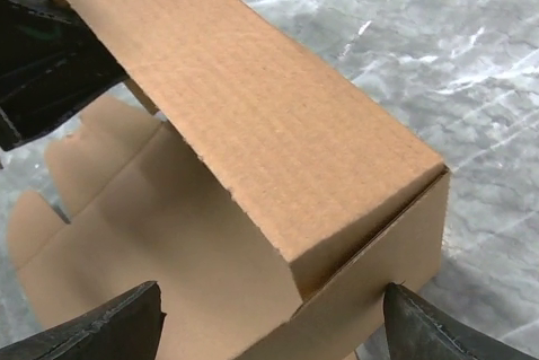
Looking at this frame, how far are the fingertips from the cardboard box located at (x=272, y=208), in centimetres? Return JSON. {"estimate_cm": 5}
